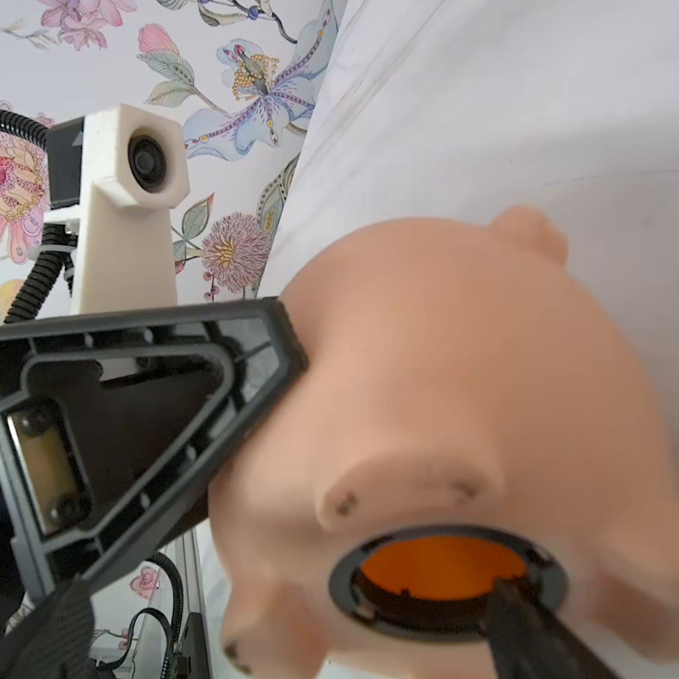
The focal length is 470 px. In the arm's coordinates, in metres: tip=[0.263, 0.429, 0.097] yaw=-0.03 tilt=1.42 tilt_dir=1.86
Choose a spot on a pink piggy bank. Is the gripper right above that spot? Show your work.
Pink piggy bank: at (465, 393)
Going straight down, the gripper lands at: (299, 613)
Error right in the image ≈ 0.051 m
Error up in the image ≈ 0.018 m
Image right, in the arm's axes = (cos(yaw), sin(yaw)) = (cos(-0.03), sin(-0.03)) = (1.000, -0.030)
Image up, in the arm's axes = (-sin(yaw), cos(yaw)) = (0.030, 1.000)
Move = error right × image right + error up × image up = 0.051 × (1.000, -0.030) + 0.018 × (0.030, 1.000) = (0.052, 0.016) m
New position = tip + move = (0.263, 0.429) + (0.052, 0.016) = (0.315, 0.445) m
Distance to move = √(0.052² + 0.016²) = 0.054 m
Lined up (within 0.02 m)? 0.054 ≥ 0.02, so no
